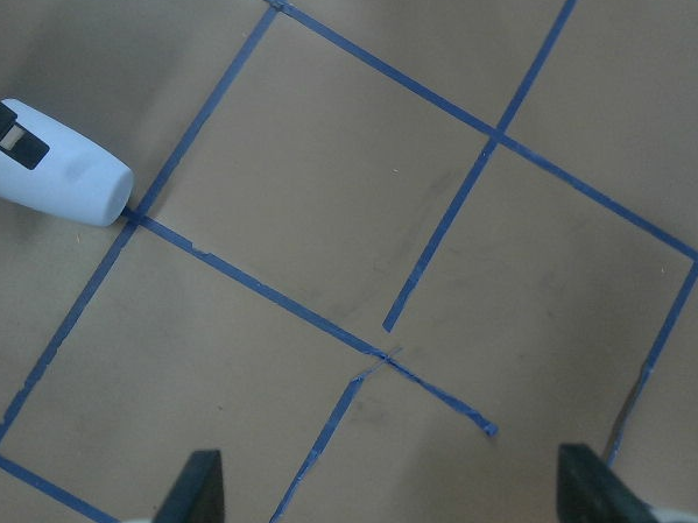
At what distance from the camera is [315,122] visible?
19.81 inches

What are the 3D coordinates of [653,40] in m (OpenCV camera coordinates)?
(0.303, -0.221, 0.539)

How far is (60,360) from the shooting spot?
46.8 cm

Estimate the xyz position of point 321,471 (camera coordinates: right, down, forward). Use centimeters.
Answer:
(-2.5, 18.7, 48.0)

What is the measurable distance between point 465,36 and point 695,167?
0.854 ft

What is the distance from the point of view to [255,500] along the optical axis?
0.473m

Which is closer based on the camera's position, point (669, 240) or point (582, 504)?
point (582, 504)

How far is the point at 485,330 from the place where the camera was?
1.650 feet

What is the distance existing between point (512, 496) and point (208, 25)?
517mm

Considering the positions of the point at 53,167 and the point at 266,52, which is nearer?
the point at 53,167

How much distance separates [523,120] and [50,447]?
521 millimetres

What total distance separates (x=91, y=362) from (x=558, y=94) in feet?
1.638

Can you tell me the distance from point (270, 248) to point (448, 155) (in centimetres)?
18.8

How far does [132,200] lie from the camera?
48.4 cm

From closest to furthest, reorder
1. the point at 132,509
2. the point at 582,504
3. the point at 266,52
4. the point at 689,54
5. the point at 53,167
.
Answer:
the point at 582,504 < the point at 53,167 < the point at 132,509 < the point at 266,52 < the point at 689,54

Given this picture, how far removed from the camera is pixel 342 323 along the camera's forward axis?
0.492 metres

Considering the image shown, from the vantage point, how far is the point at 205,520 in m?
0.128

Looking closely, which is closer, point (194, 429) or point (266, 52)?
point (194, 429)

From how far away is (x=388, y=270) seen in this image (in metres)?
0.499

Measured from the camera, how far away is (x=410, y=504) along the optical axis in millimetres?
485

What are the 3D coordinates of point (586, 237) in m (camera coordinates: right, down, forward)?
(0.227, -0.023, 0.518)

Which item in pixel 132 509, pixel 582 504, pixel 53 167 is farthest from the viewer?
pixel 132 509

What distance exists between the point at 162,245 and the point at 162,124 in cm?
11.1
